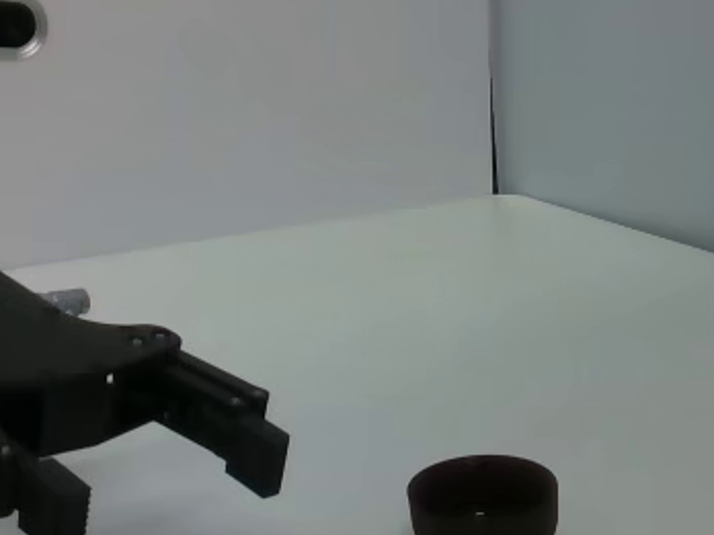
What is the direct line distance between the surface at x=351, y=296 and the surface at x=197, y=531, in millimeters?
approx. 301 millimeters
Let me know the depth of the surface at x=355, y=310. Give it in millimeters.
approx. 714 millimeters
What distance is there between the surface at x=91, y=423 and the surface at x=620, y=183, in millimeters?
approx. 557 millimeters
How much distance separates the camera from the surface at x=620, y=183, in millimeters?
approx. 855 millimeters
